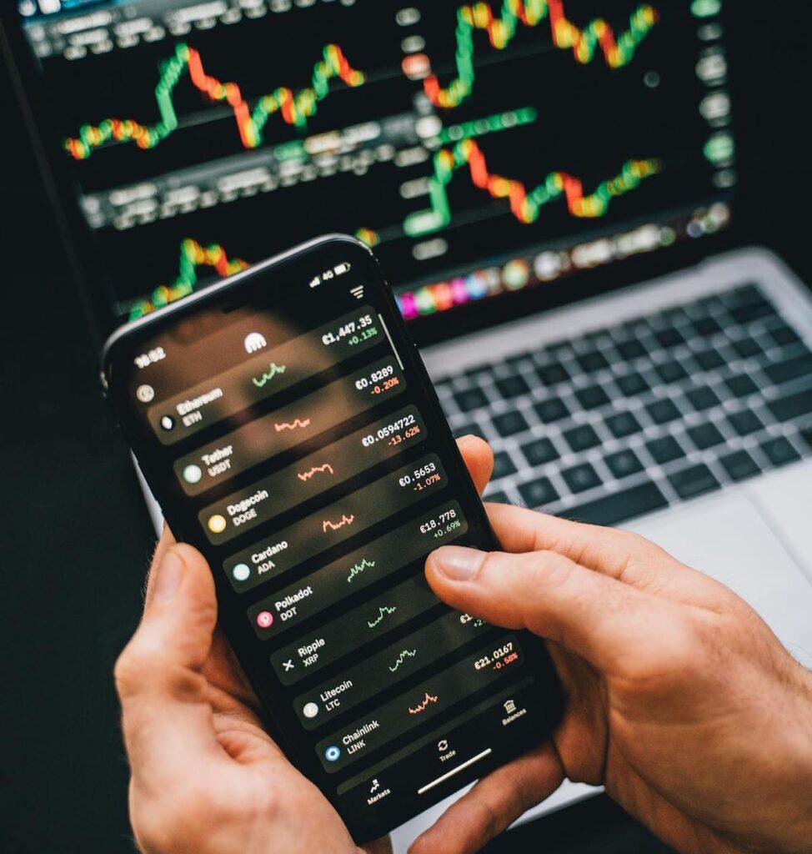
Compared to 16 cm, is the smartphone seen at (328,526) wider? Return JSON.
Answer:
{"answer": false}
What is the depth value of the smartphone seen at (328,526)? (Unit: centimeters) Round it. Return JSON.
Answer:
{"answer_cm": 33}
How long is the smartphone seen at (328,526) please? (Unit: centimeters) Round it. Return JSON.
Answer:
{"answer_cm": 14}
